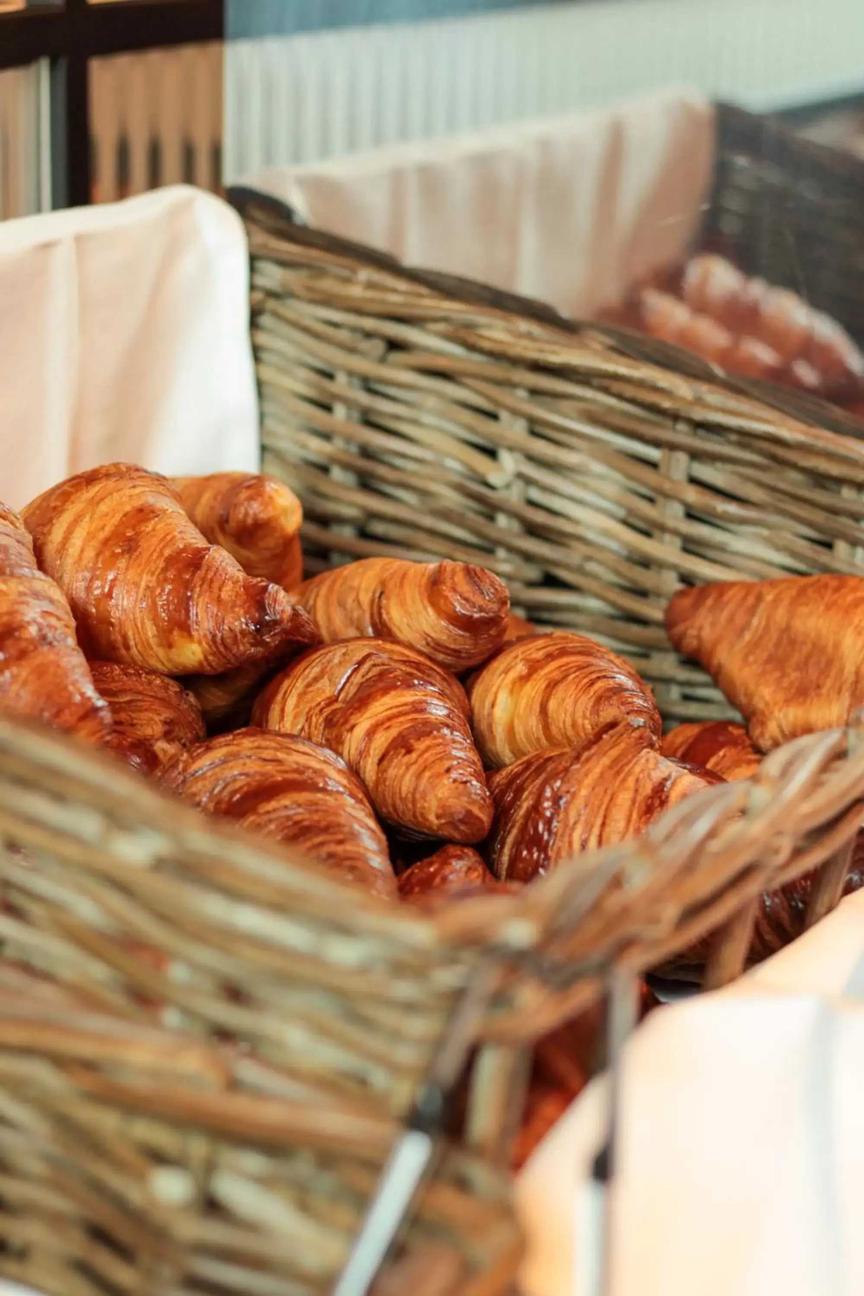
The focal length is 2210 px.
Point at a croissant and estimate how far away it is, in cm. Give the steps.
Position in the image: (153, 578)
Edge pixels: (34, 500), (267, 653)
Size in the image = √((267 - 34)² + (653 - 500)²) = 279 px
Real size ≈ 11.5 cm
Depth = focal length × real size / size in the image = 2210 × 11.5 / 279 = 91.1 cm
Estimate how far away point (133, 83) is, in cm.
118.7
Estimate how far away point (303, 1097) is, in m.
0.675
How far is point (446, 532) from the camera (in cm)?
109.8
